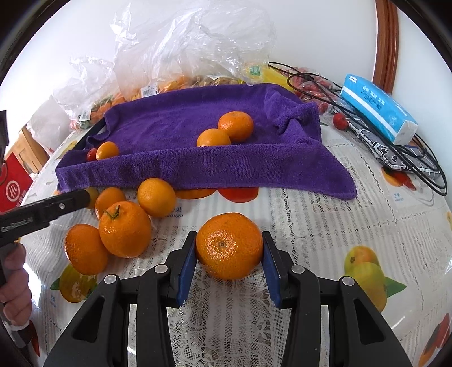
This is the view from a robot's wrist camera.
To slide the small red fruit at (91, 154) to the horizontal centre of the photo, which way should it move, right or left?

right

To touch the small red fruit at (91, 154), would the camera have to travel farther than the large orange mandarin at (229, 246) is from it?

yes

Which is horizontally closer to the image's left edge, the small red fruit at (91, 154) or the large orange mandarin at (229, 246)?

the small red fruit

If the picture loses rows of pixels from its bottom, does the large orange mandarin at (229, 246) outlast the small red fruit at (91, 154)?

no

Dragging both straight at the camera, does the small red fruit at (91, 154) reach it before the large orange mandarin at (229, 246)?

no

